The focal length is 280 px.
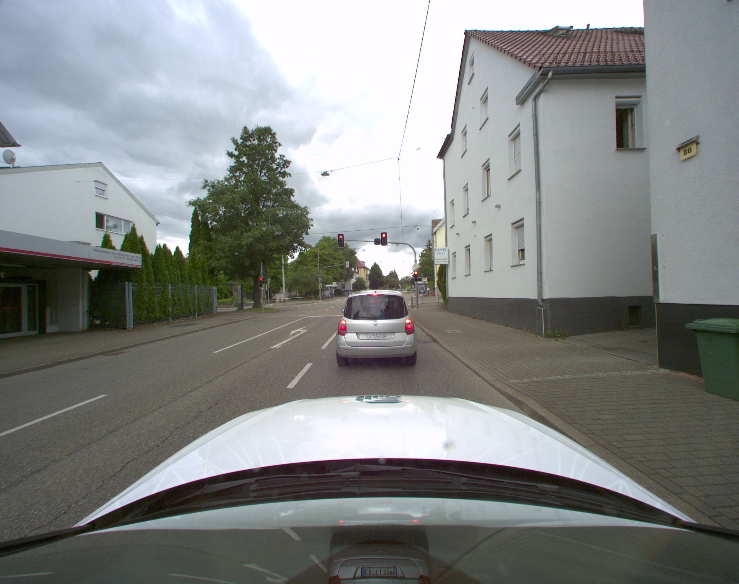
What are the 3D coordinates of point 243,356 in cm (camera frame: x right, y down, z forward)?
(-324, 161, 684)

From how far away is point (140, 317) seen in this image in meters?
13.1

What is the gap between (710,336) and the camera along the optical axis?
3.39 m

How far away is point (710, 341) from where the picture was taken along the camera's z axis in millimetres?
3385

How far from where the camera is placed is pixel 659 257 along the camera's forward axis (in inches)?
177

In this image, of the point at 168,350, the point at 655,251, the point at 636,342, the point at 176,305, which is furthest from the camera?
the point at 176,305

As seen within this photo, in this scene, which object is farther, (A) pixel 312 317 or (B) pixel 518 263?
(A) pixel 312 317

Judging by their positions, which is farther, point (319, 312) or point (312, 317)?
point (319, 312)

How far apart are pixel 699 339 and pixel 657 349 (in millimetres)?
1232

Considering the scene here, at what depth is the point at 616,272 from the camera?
24.8 ft

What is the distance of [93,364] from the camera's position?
698 centimetres

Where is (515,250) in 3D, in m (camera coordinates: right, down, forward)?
(4.79, -1.34, 9.38)

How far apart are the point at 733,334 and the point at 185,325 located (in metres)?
17.7

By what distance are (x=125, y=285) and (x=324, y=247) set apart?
179ft

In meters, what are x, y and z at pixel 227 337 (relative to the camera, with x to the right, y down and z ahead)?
(-5.53, 1.76, 10.42)

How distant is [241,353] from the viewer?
723 cm

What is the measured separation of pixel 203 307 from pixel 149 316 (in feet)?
16.6

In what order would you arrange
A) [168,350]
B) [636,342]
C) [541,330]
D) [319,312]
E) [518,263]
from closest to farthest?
[636,342], [541,330], [168,350], [518,263], [319,312]

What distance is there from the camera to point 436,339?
8.20 m

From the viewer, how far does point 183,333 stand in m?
11.7

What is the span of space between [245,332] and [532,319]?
10578mm

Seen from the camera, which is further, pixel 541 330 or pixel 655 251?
pixel 541 330

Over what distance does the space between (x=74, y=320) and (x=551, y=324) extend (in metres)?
18.9
